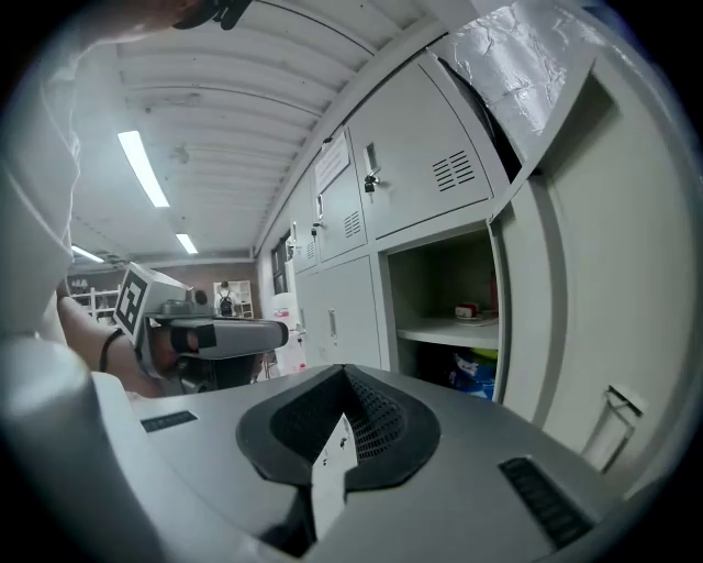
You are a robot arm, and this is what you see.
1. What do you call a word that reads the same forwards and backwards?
A palindrome
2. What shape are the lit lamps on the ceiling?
Long, thin rectangles
3. So how much further back is pixel (472, 271) than the blue packet @ (477, 375), then in cm? Format: JSON
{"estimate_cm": 16.0}
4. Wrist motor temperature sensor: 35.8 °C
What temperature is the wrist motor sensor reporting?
The wrist motor sensor is reporting 35.8 °C.
5. which one closer to camera, pixel (387, 213) or pixel (502, 295)? Format: JSON
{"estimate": "pixel (502, 295)"}
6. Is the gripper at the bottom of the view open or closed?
The gripper looks open, with a gap between its two sides.
7. Pixel (208, 198) — depth in cm? Format: JSON
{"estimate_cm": 190.2}
8. At what distance from the camera does pixel (377, 192) appear in cm? Format: JSON
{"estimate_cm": 38.6}
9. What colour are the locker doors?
Light grey
